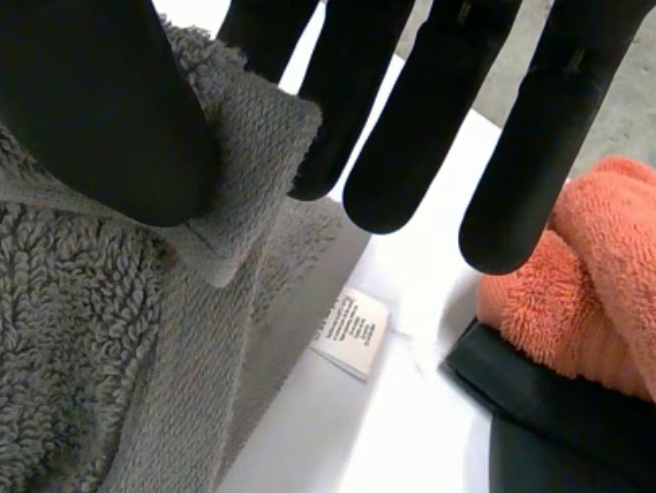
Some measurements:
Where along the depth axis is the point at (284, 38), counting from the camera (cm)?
Approximately 12.9 centimetres.
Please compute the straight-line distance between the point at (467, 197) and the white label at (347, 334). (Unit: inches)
Approximately 8.0 inches.
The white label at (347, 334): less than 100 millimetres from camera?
Nope.
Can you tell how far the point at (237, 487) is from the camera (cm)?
Approximately 17.9 centimetres.
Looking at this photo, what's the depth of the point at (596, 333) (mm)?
Approximately 230 millimetres.
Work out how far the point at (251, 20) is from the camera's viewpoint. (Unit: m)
Approximately 0.126 metres.
